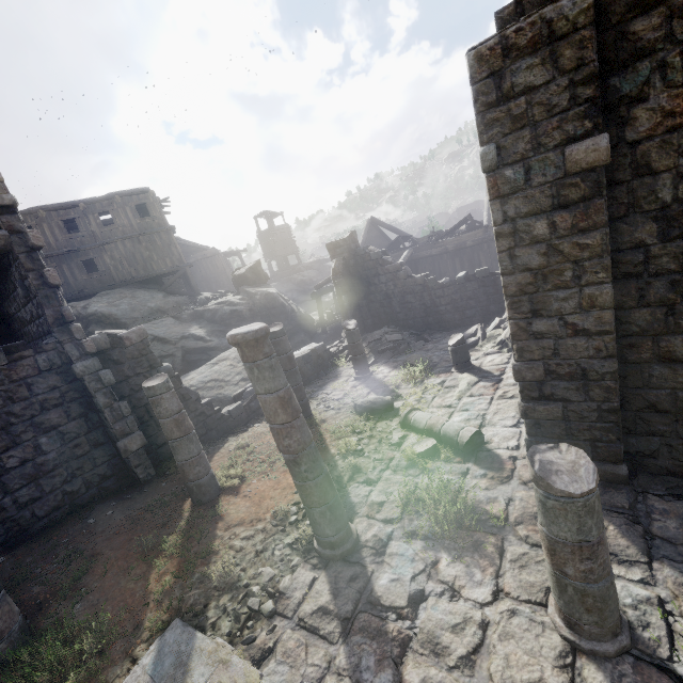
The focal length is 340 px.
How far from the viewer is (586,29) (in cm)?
369

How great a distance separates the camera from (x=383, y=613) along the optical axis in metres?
4.51

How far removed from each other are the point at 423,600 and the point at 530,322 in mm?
4159

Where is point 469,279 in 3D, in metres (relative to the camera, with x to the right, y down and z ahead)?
(5.61, -2.75, 15.02)

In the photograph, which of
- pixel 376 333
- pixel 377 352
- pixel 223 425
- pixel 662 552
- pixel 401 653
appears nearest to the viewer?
pixel 401 653

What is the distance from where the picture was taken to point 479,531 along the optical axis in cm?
526

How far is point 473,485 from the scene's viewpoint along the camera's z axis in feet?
19.0

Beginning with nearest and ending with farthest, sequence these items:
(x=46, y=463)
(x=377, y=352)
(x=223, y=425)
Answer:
(x=46, y=463)
(x=223, y=425)
(x=377, y=352)

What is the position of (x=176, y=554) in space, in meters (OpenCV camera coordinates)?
(-2.91, 3.76, 6.02)

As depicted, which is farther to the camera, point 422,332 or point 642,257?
point 422,332

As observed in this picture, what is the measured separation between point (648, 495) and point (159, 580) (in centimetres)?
777

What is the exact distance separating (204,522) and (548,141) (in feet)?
27.3

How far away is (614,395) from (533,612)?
121 inches

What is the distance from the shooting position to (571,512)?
3100 mm

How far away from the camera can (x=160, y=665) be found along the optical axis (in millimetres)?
4398

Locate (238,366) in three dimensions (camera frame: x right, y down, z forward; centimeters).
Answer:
(-468, 114, 1552)

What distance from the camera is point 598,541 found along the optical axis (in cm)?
321

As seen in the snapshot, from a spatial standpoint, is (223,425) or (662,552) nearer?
(662,552)

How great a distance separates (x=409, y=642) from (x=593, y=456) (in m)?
3.91

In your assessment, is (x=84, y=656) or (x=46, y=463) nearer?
(x=84, y=656)

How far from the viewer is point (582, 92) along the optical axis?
390 centimetres

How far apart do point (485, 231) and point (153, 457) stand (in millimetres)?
19509

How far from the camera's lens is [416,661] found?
3896mm
